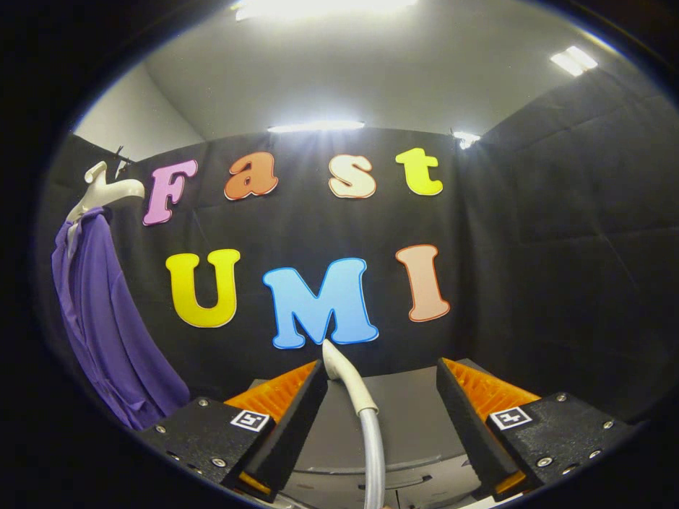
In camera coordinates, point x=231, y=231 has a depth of 811 mm.
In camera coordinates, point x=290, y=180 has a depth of 874 mm.
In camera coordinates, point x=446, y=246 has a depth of 821 mm.
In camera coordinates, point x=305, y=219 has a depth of 837 mm.
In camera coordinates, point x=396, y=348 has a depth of 717 mm.
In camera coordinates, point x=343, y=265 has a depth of 789 mm.
